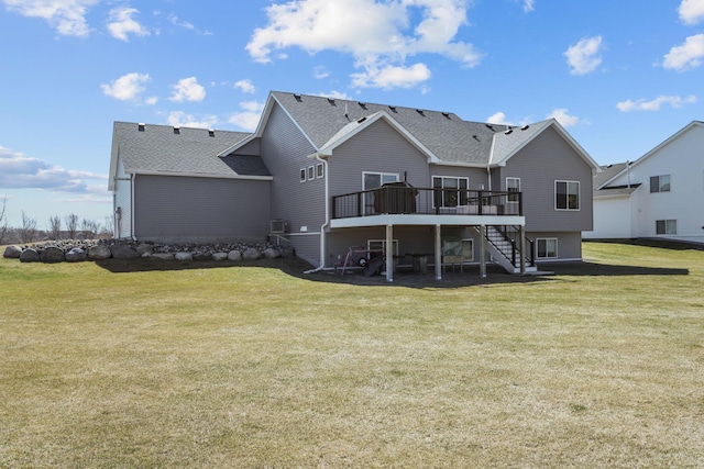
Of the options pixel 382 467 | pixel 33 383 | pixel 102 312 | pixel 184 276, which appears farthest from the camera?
pixel 184 276

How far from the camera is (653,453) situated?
14.6 ft

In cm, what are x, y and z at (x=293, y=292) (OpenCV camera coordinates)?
(-156, 154, 1502)

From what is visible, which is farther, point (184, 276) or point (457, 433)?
point (184, 276)

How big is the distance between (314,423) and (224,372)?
78.6 inches

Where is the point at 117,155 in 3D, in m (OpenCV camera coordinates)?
(-11.39, -3.84, 27.55)

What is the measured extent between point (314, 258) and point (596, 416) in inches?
714

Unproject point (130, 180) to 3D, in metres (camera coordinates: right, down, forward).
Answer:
(-9.34, -2.27, 23.95)

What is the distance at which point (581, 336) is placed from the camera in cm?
870

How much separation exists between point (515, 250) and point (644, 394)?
17.5 meters

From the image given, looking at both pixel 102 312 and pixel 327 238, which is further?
pixel 327 238

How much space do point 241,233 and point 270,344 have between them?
18.0 m

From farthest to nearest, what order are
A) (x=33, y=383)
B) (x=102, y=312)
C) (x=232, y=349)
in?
(x=102, y=312) > (x=232, y=349) > (x=33, y=383)

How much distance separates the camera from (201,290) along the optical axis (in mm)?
15664

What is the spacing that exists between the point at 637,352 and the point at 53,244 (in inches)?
922

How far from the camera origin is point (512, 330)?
9250 mm

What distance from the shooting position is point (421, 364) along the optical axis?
7074mm

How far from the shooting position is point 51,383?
20.6 feet

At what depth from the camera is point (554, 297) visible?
13742 mm

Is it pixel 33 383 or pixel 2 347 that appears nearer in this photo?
pixel 33 383

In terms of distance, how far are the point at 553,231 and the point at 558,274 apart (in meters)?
6.02

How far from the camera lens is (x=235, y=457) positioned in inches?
173

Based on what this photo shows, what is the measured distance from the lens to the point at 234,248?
23844 mm
